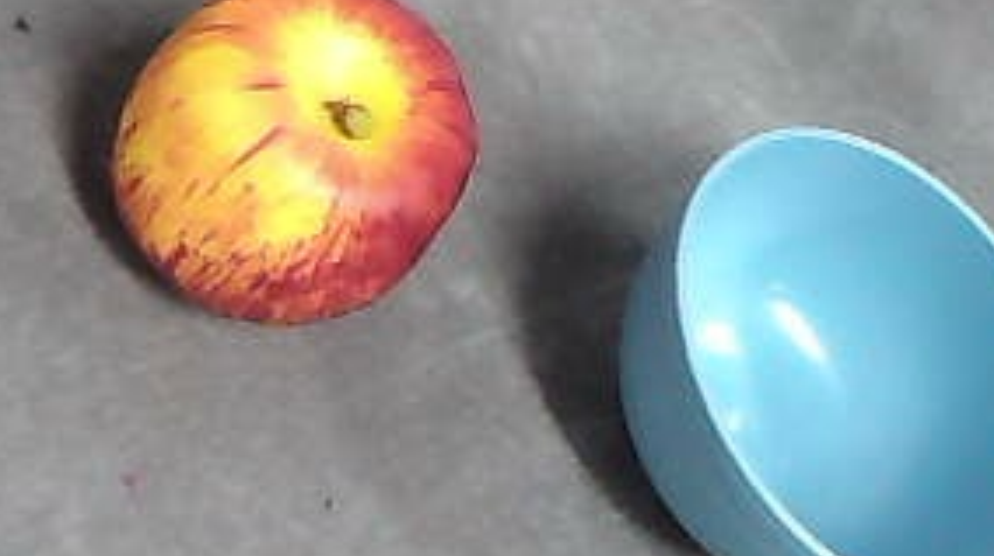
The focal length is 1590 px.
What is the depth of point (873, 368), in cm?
42.5
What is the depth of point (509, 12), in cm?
45.0
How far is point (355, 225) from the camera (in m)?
0.32
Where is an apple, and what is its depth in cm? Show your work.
Location: (299, 145)
Edges: (182, 296), (400, 5)
Size in the image = √((400 − 182)² + (296 − 5)²) = 364 px
Real size ≈ 7.8 cm
Distance = focal length × real size ÷ size in the image = 1590 × 7.8 ÷ 364 = 34.1 cm
